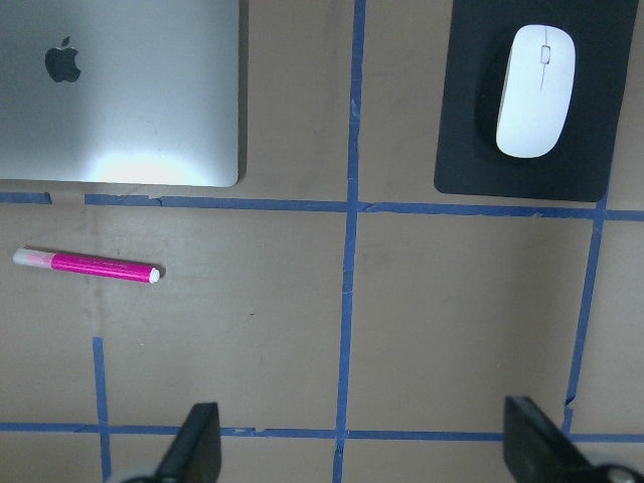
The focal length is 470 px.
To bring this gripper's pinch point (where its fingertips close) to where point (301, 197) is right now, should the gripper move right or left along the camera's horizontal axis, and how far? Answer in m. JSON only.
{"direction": "left", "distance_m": 0.036}

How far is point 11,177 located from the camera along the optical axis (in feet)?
1.39

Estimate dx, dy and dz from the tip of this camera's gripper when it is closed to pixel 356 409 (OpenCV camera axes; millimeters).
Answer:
(19, 117, 322)

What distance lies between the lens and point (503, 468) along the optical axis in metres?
0.50

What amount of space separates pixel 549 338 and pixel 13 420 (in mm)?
557

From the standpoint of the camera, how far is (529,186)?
1.439 feet

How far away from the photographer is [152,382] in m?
0.47

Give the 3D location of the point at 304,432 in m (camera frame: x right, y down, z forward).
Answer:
(-0.025, 0.203, 0.486)

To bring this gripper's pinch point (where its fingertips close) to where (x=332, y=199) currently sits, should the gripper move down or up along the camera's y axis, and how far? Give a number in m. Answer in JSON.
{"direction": "up", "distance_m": 0.096}

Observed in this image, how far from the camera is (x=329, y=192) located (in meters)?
0.44

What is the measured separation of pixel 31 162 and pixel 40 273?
106 millimetres

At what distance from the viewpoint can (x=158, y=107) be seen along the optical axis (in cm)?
41.3

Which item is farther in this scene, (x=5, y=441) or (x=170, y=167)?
(x=5, y=441)

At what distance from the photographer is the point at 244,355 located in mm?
467

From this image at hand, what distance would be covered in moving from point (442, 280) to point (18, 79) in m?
0.43

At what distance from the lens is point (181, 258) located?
1.463ft

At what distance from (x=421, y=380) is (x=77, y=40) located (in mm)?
451

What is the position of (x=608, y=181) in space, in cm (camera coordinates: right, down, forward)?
(26.5, -5.4, 43.9)

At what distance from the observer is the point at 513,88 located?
1.308 feet

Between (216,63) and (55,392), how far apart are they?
365 millimetres

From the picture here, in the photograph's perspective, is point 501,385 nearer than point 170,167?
No

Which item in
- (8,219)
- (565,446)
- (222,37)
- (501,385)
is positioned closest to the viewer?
(565,446)

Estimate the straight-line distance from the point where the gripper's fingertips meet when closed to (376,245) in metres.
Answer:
0.29

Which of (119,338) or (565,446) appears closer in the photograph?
(565,446)

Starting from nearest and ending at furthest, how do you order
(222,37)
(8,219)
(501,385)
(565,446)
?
(565,446) < (222,37) < (8,219) < (501,385)

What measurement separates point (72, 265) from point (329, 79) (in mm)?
293

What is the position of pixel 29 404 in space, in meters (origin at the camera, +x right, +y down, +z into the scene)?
(-0.306, 0.170, 0.474)
